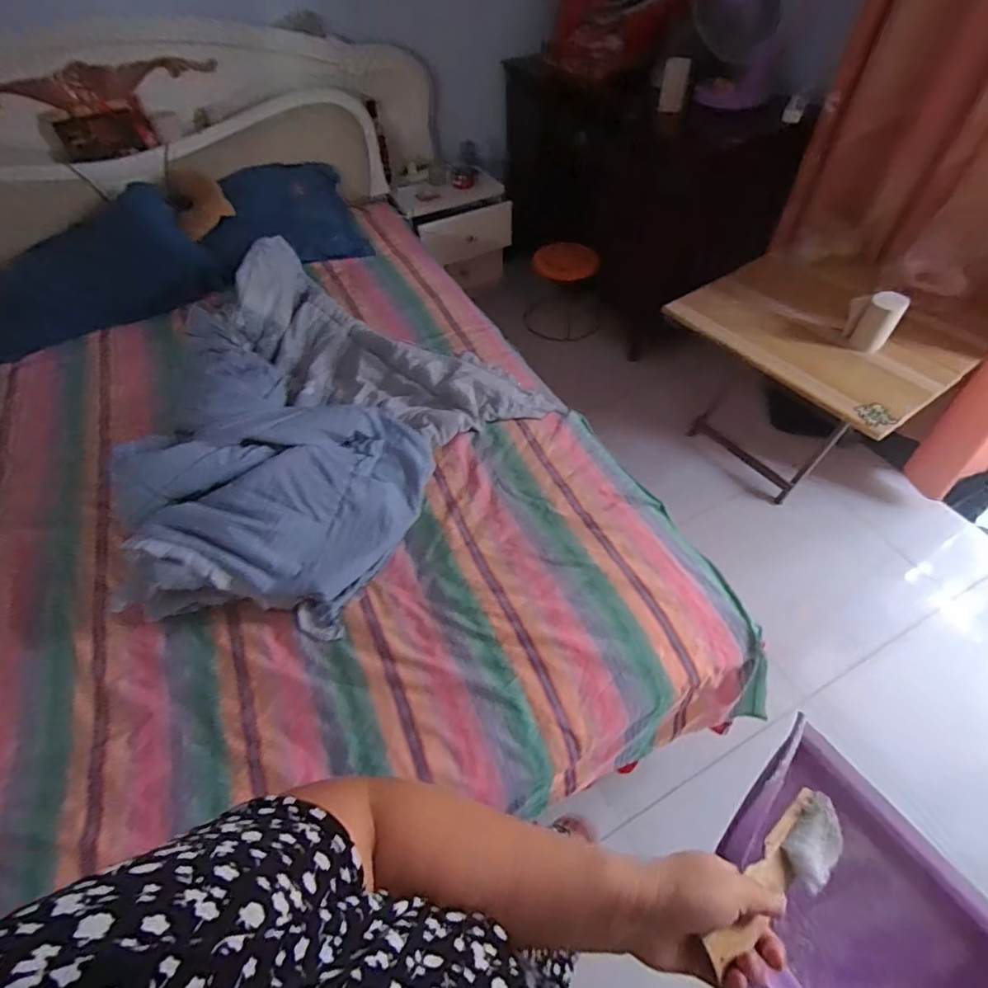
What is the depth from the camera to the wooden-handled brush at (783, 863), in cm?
40.8
